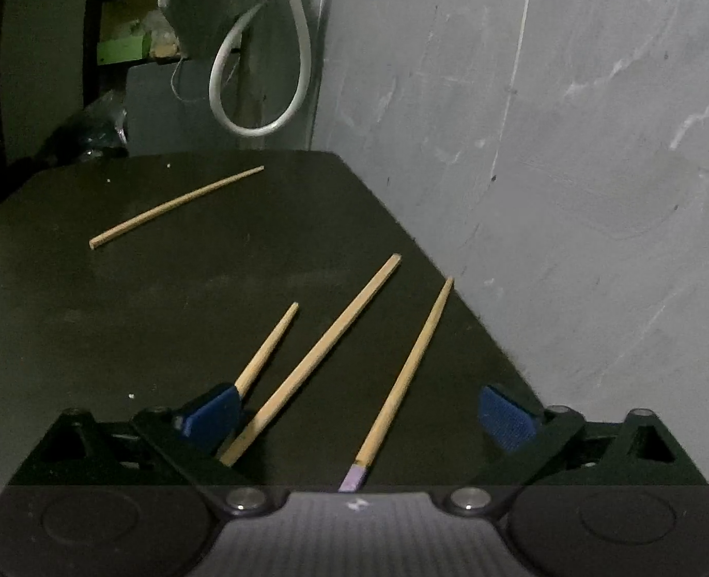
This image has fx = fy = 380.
Range to the point at <494, 137>? Tell me briefly.
Answer: About 22.0 centimeters from the camera.
Quick one: depth of the point at <502, 237>? Tell me briefly.
Answer: 22.5 centimeters.
what's the real distance the point at <517, 110> to the point at <620, 122>
Answer in a sentence.
Answer: They're about 7.6 centimeters apart.
How far away does the point at <434, 472> sit from the point where this was shot? Answer in a sentence.
Answer: It's 14.6 centimeters away.
Estimate depth: the point at <481, 206>. Tell me briefly.
Answer: Looks like 24.3 centimeters.
dist the point at <434, 472> to the point at <502, 237>? Tell me briefly.
Answer: Looks like 14.7 centimeters.
